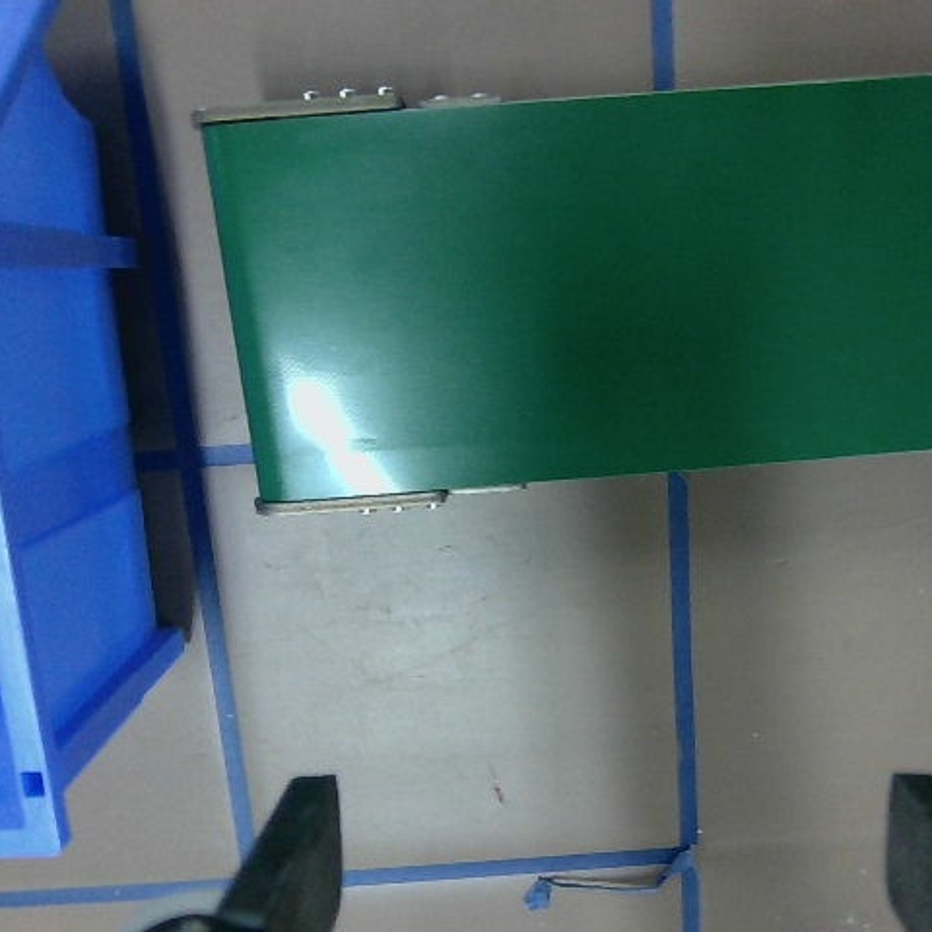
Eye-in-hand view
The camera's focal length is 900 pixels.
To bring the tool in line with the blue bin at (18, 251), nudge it left.
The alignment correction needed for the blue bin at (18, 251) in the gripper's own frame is 20.5 cm left and 11.6 cm up.
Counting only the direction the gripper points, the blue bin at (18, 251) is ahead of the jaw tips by 17.3 cm.
